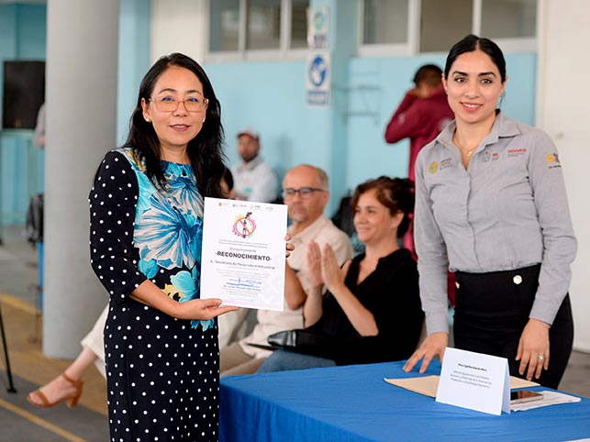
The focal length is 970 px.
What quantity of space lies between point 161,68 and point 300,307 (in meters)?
1.81

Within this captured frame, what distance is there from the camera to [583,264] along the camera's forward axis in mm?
6481

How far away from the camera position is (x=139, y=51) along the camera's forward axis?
11.0 m

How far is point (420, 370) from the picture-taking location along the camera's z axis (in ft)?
9.19

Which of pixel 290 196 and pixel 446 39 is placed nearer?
pixel 290 196

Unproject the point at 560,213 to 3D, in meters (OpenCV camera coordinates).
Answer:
(0.72, -0.02, 2.65)

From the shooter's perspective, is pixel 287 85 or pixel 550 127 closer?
pixel 550 127

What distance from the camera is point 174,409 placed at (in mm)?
2302

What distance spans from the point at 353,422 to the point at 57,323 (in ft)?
13.0

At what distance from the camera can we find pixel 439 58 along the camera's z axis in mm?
7580

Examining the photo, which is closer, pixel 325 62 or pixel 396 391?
pixel 396 391

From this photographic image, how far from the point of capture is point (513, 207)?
106 inches

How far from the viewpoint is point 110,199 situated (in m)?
2.21

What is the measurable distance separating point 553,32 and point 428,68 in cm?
95

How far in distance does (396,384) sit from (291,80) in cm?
666

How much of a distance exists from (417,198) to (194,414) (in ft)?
3.31

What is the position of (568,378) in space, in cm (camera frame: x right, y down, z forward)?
(159, 91, 564)

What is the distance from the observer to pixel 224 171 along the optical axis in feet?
8.17

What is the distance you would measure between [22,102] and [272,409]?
1060cm

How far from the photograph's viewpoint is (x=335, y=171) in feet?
27.9

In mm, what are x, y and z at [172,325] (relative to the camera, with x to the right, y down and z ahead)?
(-289, 247, 2295)

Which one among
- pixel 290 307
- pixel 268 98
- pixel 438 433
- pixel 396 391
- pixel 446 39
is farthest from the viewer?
pixel 268 98

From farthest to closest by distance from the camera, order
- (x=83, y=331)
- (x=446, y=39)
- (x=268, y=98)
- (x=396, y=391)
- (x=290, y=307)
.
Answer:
(x=268, y=98) → (x=446, y=39) → (x=83, y=331) → (x=290, y=307) → (x=396, y=391)
